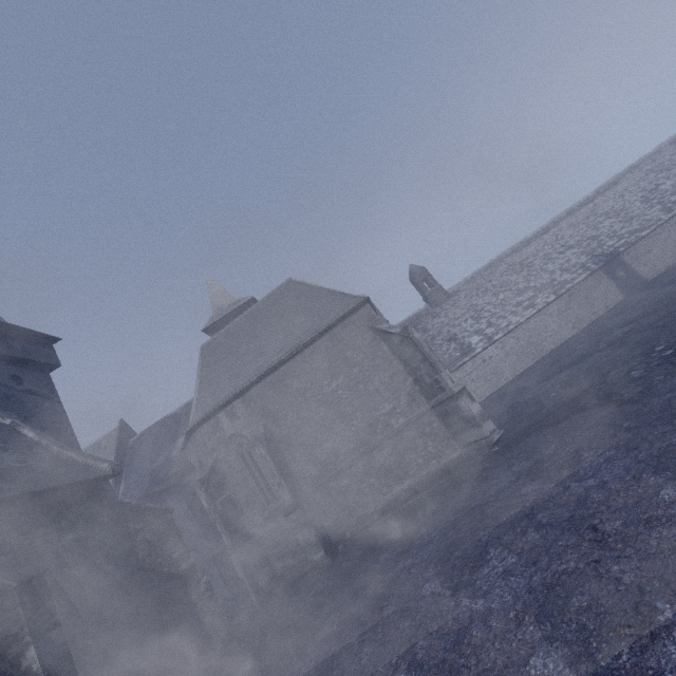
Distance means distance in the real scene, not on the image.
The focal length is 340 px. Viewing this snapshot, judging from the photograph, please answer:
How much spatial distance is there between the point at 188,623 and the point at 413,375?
1115 centimetres

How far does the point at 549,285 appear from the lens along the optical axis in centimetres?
2641

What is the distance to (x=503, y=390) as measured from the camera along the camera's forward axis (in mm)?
22312

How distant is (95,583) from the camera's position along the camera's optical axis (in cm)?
937

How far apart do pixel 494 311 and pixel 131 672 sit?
27.9 metres

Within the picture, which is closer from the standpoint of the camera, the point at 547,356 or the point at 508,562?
the point at 508,562

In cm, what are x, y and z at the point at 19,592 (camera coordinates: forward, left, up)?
(677, 638, -509)

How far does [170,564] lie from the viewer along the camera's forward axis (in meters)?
11.1

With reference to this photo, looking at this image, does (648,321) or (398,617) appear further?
(648,321)

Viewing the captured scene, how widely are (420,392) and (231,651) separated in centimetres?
1060

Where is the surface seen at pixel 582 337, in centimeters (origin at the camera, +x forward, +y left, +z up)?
(2144, -1551, 3)

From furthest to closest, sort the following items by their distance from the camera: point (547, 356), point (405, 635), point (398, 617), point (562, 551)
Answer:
point (547, 356), point (398, 617), point (405, 635), point (562, 551)

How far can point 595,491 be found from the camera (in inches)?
253

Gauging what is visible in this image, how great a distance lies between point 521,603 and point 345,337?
1068cm

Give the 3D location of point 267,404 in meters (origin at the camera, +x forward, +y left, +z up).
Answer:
(15.11, 3.14, -2.95)

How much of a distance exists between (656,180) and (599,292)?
15.0 m

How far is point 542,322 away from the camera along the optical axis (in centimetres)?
2497

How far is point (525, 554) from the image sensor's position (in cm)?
607

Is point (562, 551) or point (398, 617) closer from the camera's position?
point (562, 551)

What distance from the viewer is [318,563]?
12.3 m

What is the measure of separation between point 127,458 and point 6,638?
60.5 feet

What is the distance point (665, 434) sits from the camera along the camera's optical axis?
6637 millimetres

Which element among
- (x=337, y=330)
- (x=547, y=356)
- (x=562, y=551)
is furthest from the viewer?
(x=547, y=356)
